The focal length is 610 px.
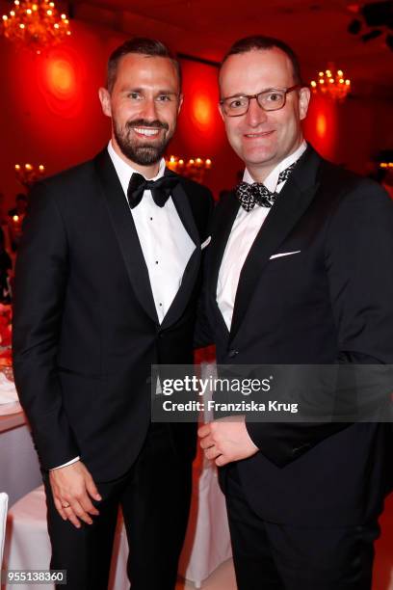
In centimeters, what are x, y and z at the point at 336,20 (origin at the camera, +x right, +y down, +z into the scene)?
(247, -483, 1075)

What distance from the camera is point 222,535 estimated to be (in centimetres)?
299

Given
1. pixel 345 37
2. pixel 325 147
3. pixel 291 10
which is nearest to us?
pixel 291 10

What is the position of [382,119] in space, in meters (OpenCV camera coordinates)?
(6.25, -5.90, 20.45)

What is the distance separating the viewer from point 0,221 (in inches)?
295

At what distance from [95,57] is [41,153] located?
2.16 metres

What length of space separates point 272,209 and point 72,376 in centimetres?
75

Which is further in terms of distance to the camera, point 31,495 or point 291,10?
point 291,10

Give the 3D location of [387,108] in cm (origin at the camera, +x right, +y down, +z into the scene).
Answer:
(641, -624, 2042)

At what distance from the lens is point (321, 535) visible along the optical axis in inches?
63.7

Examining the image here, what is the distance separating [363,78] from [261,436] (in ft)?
55.4

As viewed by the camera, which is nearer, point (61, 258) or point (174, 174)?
point (61, 258)

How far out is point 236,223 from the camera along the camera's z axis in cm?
196

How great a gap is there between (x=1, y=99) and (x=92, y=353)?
28.7ft

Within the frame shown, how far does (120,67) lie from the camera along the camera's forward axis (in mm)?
1884

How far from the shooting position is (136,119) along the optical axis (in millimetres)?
1862

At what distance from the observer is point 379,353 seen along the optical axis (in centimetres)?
144

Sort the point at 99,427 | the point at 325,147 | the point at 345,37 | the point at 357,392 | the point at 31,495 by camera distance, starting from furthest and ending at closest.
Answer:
the point at 325,147 > the point at 345,37 > the point at 31,495 > the point at 99,427 > the point at 357,392

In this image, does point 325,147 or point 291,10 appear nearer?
point 291,10

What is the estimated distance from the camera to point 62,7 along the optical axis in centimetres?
992

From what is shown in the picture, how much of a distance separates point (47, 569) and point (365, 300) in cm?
152

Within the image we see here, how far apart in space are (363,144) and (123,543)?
19.7 meters

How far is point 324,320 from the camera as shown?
161 cm
